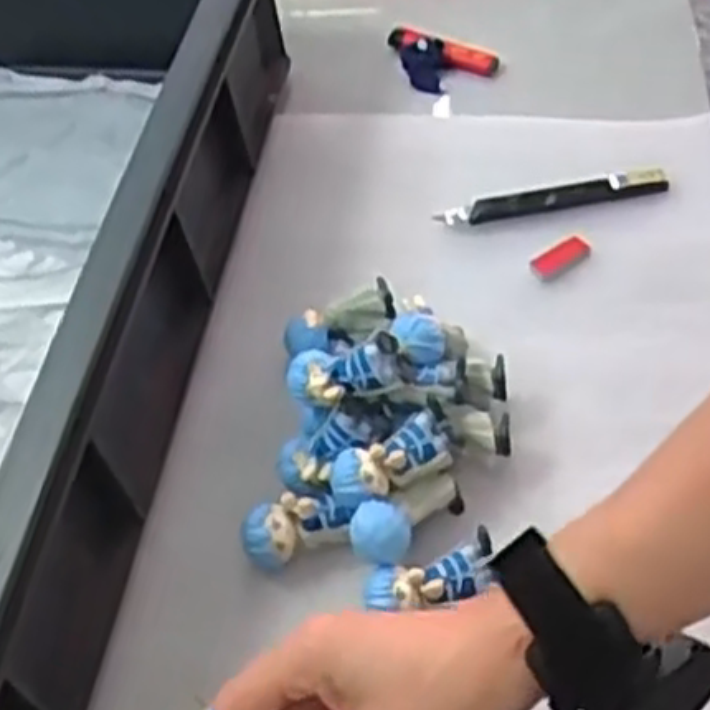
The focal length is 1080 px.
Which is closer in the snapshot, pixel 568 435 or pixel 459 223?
pixel 568 435

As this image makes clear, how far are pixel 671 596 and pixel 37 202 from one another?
471 mm

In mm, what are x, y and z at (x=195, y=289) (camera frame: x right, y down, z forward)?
(-87, -36, 597)

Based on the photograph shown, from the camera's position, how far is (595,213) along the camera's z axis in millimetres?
632

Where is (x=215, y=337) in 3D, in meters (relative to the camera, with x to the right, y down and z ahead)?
(-0.078, -0.010, 0.611)

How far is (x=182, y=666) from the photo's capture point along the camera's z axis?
54.7cm

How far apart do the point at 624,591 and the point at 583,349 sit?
0.766 feet

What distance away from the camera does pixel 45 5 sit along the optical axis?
2.447ft

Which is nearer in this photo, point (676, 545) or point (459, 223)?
point (676, 545)

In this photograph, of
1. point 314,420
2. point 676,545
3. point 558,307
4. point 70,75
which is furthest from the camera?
point 70,75

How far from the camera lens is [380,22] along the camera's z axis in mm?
791

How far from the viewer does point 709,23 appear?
983 millimetres

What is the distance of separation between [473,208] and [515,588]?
304 millimetres

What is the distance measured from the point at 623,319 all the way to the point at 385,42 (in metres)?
0.280

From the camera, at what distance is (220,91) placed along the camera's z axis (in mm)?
612

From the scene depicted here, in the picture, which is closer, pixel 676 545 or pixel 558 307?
pixel 676 545

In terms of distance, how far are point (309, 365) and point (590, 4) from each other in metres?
0.396

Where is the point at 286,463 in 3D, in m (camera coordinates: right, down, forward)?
(-0.033, 0.052, 0.536)

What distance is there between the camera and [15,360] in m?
0.615

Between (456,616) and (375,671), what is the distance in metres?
0.033

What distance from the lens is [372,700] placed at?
1.251ft

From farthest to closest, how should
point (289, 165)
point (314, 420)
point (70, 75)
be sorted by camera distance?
point (70, 75), point (289, 165), point (314, 420)

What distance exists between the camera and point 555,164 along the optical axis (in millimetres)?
647
